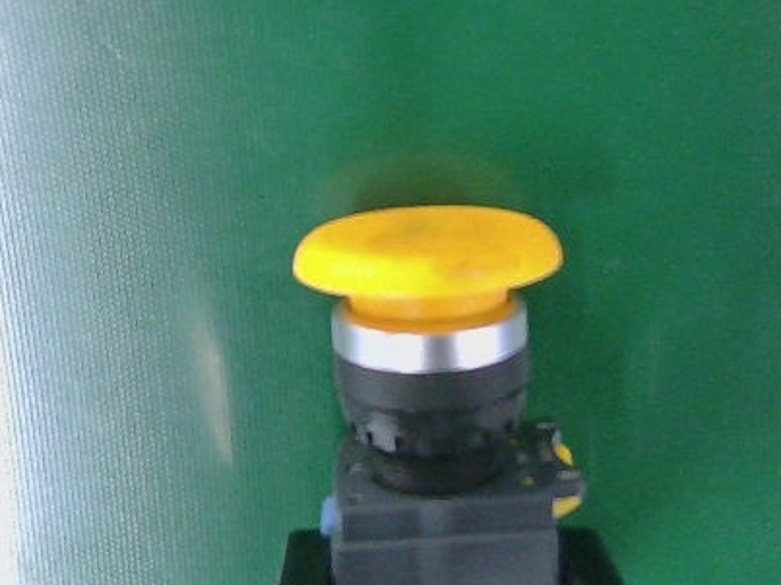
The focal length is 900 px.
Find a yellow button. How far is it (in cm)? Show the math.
Position in the image: (411, 266)
Edges: (293, 267), (559, 267)
Size in pixels = 559 - 293 = 266 px
True size ~ 4.1 cm
Depth = focal length * true size / size in pixels = 900 * 4.1 / 266 = 13.9 cm
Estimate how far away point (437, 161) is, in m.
0.15
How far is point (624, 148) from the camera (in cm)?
15.0
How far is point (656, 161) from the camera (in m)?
0.15
